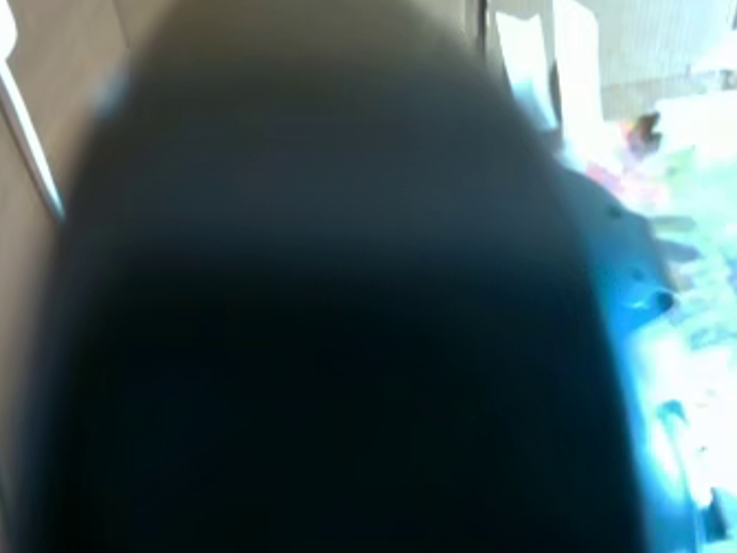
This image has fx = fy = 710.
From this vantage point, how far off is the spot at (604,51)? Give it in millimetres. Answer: Roughly 942 mm from the viewpoint.
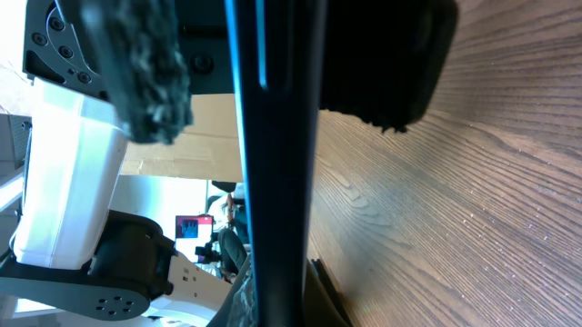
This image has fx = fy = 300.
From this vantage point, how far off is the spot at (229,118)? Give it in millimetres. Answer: Roughly 917 mm from the viewpoint.
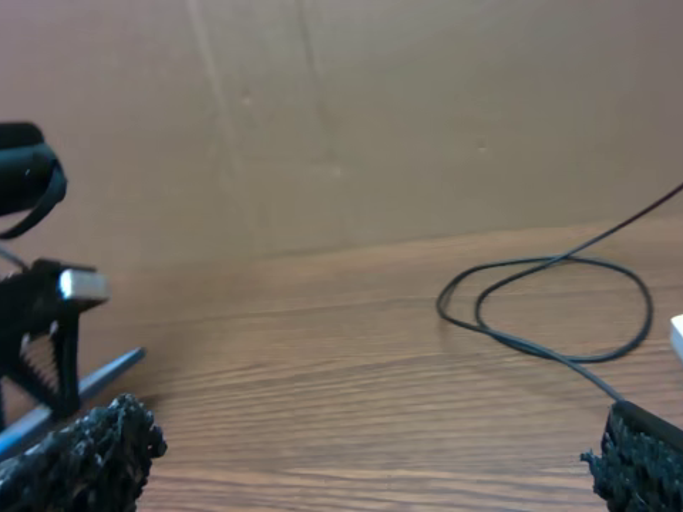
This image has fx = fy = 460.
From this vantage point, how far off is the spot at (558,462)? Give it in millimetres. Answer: Roughly 277 mm from the viewpoint.
